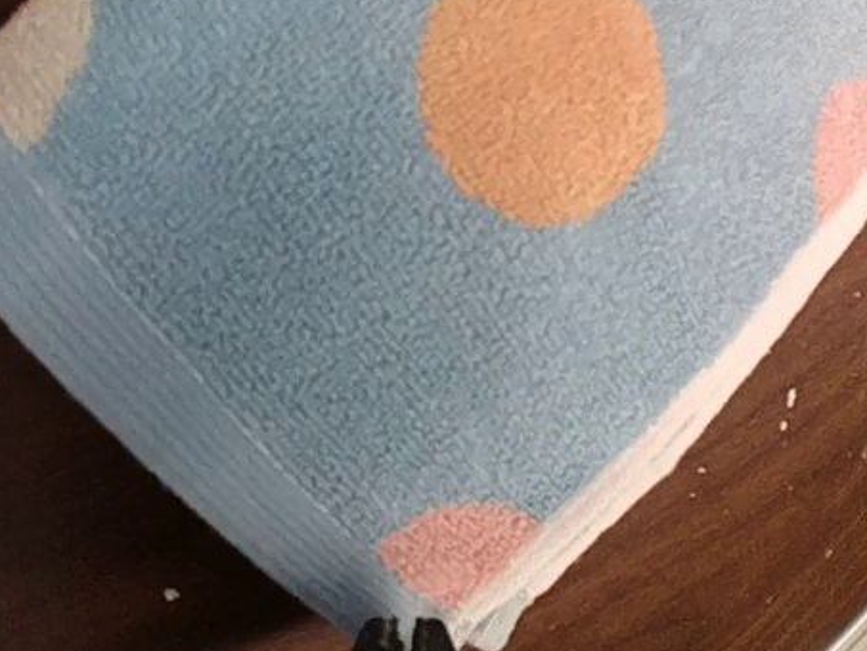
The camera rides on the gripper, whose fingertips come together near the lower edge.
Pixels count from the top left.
**Question:** In the direction the gripper is pointing, how far off is the towel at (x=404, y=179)? Roughly is fine.
**Answer:** about 26mm

**Question:** wrist cam: the towel above or below the jaws' center line, how far
Roughly is fine.
**Answer:** up 67mm

